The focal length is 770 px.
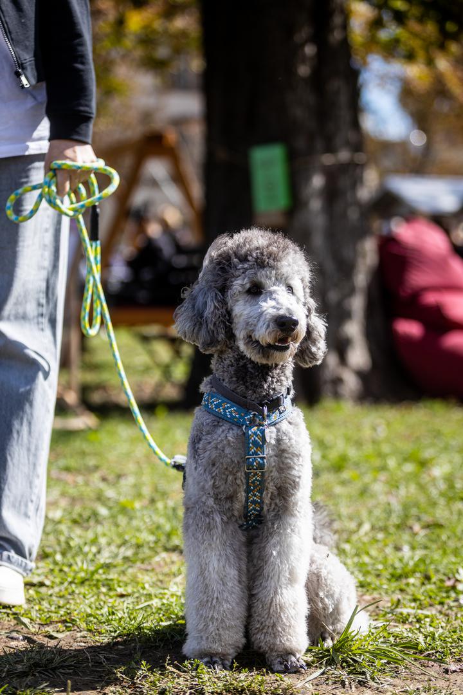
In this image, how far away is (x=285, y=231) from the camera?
24.5ft

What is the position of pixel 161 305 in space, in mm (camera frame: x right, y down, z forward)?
(-824, -485, 9000)

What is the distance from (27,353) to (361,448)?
364 centimetres

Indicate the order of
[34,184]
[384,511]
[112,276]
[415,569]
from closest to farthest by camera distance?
[34,184]
[415,569]
[384,511]
[112,276]

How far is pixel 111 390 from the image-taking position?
9.44 m

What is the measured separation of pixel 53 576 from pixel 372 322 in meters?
5.44

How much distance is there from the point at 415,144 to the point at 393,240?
912 inches

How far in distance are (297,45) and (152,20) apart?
582cm

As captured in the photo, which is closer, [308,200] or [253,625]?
[253,625]

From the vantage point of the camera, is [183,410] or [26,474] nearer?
[26,474]

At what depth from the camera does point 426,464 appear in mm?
5695

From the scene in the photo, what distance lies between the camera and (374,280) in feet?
27.9

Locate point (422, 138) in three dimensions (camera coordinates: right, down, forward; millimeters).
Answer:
(7383, -8078, 29688)

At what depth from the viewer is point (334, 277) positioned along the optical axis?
7.71 m

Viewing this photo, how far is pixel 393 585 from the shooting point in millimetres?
3578

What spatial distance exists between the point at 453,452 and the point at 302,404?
1812mm

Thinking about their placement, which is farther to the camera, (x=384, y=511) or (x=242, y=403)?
(x=384, y=511)

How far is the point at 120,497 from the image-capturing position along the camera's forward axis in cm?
488

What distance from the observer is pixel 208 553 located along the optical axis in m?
2.54

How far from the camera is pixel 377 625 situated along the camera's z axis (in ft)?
10.1

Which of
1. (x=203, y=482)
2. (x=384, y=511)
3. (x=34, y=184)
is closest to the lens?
(x=203, y=482)

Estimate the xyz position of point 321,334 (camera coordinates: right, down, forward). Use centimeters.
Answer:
(32, -5, 275)

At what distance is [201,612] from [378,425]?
176 inches
